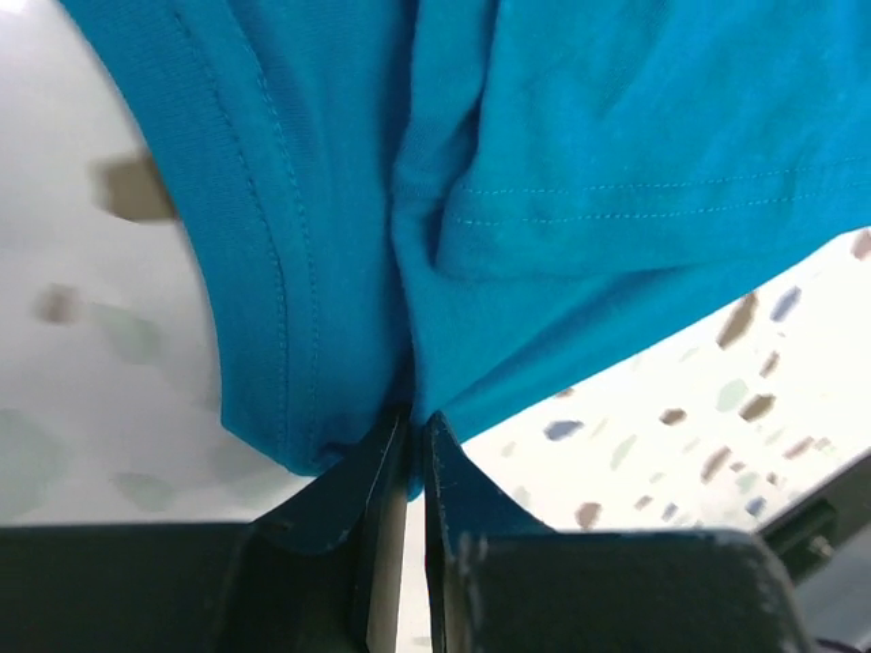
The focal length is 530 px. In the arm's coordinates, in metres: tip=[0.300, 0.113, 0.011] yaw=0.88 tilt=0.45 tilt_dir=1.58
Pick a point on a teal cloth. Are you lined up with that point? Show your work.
Teal cloth: pixel (452, 204)
Going straight down, the gripper lands at: (415, 418)
Gap right in the picture ≈ 0.013 m
Gap up in the picture ≈ 0.058 m
Picture right, in the arm's axes = (cos(yaw), sin(yaw)) = (cos(0.88), sin(0.88)) = (0.637, 0.771)
Picture up, in the arm's axes = (-sin(yaw), cos(yaw)) = (-0.771, 0.637)
Move = gap right × picture right + gap up × picture up = 0.013 × (0.637, 0.771) + 0.058 × (-0.771, 0.637) = (-0.036, 0.047) m
Target = tip + move = (0.300, 0.113) + (-0.036, 0.047) = (0.264, 0.160) m
Distance to move = √((-0.036)² + 0.047²) = 0.059 m
Lined up (within 0.02 m)? 0.059 ≥ 0.02, so no
